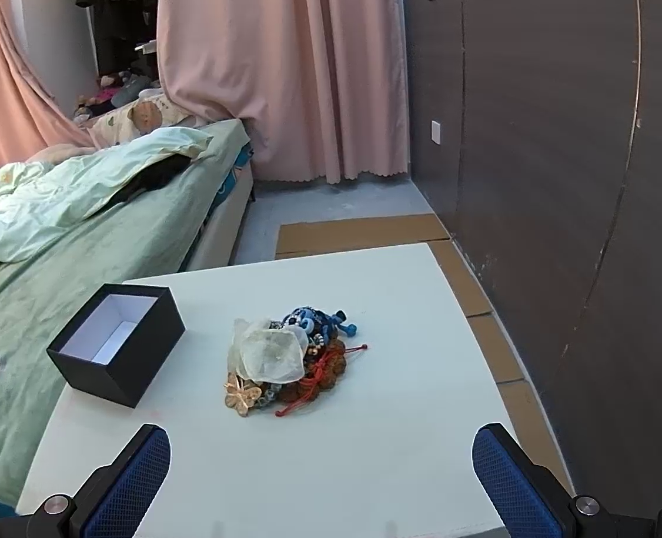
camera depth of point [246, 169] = 63.0 in
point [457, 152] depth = 46.8 in
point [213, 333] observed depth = 14.6 in
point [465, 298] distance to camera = 41.4 in
